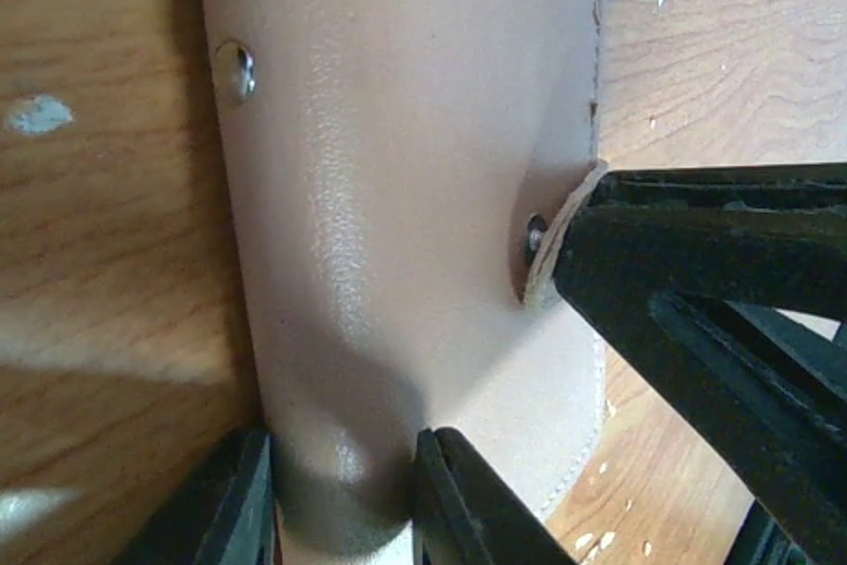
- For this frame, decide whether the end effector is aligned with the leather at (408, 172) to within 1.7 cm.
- no
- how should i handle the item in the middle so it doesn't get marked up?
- grip it gently and avoid scraping it
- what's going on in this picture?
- a tan, leather-looking case with metal snaps lies on a wood-look surface, with black gripper fingers at the bottom and another black gripper-like part touching its flap on the right.
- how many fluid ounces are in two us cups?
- two us cups is 16 fluid ounces.
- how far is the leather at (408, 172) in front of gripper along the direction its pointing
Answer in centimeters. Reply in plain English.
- Close to 0.9 cm.
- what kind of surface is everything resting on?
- a wood-grain surface with some pale chips
